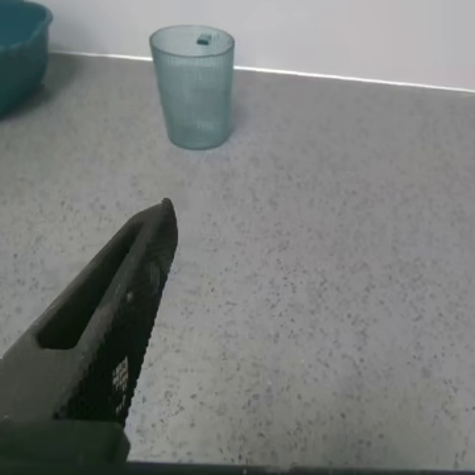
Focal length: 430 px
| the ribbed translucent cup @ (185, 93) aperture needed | 7.4 centimetres |
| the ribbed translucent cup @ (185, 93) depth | 43.2 centimetres |
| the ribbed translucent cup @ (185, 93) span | 13.3 centimetres |
